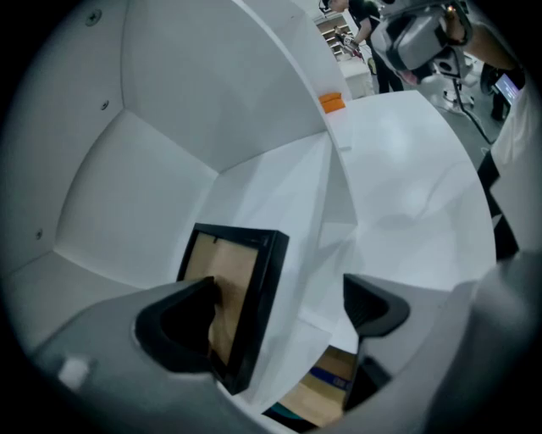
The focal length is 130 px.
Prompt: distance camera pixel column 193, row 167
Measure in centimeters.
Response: 22.2

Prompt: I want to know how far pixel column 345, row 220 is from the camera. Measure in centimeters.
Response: 27.2

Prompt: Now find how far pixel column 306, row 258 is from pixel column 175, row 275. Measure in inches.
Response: 10.4

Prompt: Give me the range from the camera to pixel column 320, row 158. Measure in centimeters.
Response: 9.7

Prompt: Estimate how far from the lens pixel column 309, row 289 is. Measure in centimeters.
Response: 26.8

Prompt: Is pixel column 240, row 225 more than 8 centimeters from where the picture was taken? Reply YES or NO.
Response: YES

